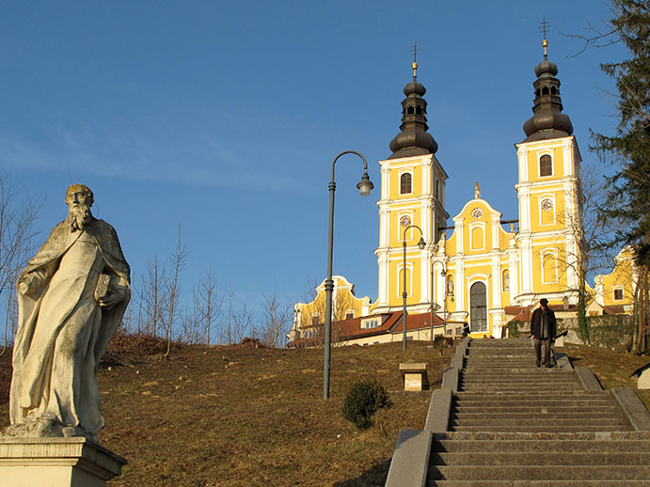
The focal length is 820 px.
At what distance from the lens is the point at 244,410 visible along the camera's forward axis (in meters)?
15.3

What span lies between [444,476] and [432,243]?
6483cm

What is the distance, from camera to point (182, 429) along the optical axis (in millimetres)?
13841

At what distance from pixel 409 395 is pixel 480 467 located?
257 inches

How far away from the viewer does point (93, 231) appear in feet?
22.5

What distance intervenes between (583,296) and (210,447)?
24.5 m

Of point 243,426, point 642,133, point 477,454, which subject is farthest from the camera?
point 642,133

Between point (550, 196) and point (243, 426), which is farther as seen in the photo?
point (550, 196)

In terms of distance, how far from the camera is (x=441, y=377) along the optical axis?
19.3 meters

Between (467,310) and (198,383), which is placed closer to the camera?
(198,383)

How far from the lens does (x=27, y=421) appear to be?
238 inches

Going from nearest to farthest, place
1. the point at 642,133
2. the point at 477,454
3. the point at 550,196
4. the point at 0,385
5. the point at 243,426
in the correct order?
the point at 477,454
the point at 243,426
the point at 0,385
the point at 642,133
the point at 550,196

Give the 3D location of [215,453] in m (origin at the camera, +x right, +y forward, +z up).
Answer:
(-1.56, 11.76, -3.00)

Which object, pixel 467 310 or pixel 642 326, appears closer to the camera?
pixel 642 326

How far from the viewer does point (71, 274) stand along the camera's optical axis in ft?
21.5

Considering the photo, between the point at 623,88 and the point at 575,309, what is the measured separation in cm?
2373

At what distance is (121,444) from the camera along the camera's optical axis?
13.0 m

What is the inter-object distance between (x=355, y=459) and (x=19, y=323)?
5826mm

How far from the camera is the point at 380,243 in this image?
2921 inches

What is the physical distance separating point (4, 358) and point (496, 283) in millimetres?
54096

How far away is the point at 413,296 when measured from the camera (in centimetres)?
7133

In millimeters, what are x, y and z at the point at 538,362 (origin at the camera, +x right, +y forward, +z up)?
(5060, 19414, -2819)

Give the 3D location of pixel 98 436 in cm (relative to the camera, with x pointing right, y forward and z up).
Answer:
(-369, 1346, -315)
